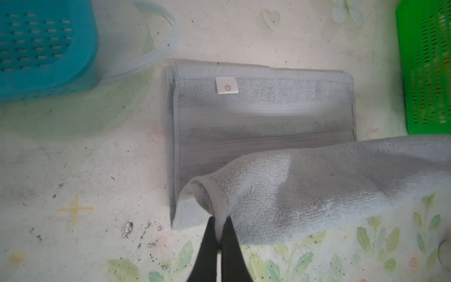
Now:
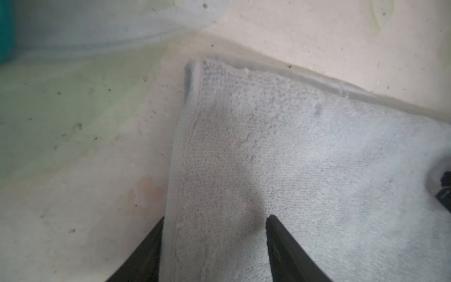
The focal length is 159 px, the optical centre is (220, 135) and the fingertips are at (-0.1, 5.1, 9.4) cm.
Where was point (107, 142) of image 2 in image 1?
[136, 112]
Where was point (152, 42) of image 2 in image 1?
[147, 66]
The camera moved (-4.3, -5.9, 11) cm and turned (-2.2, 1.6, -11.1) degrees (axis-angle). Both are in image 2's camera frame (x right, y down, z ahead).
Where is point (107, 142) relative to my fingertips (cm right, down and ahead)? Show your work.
Match in image 1: (136, 112)
Lens distortion: small
Corrected for the turn = (136, 112) rotated by (2.2, -1.6, 11.1) degrees = (136, 89)
Parallax in y = 89 - 142 = -53 px
Pixels from centre = 89 - 135 = -46 px
Depth = (focal length · move down - pixels from centre · move ahead) / parallax = (159 · (-5.9) - (-46) · 11) / (-53) = (-938.1 - (-506)) / (-53) = -432.1 / (-53) = 8.2 cm
Right of the camera = (x - centre x) · depth / focal length = (107 - 220) · 8.2 / 159 = -5.8 cm
Down from the camera = (y - centre y) · depth / focal length = (142 - 135) · 8.2 / 159 = 0.4 cm
Offset = (right, down, depth) - fingertips = (-5.8, 0.4, 8.2) - (-0.1, 5.1, 9.4) = (-5.7, -4.7, -1.2) cm
Would the fingertips close on that exact spot? no
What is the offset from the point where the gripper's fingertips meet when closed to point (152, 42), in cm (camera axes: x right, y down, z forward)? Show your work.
Match in image 1: (147, 66)
Lens distortion: small
Corrected for the turn = (147, 66) rotated by (2.2, -1.6, 11.1) degrees = (156, 44)
Parallax in x = 156 - 152 = 4 px, too small to triangulate
Depth ≈ 9.3 cm
Right of the camera ≈ -4.0 cm
Down from the camera ≈ -5.1 cm
Offset = (right, down, depth) - fingertips = (-4.0, -5.1, 9.3) - (-0.1, 5.1, 9.4) = (-3.9, -10.2, -0.1) cm
Would the fingertips close on that exact spot? no
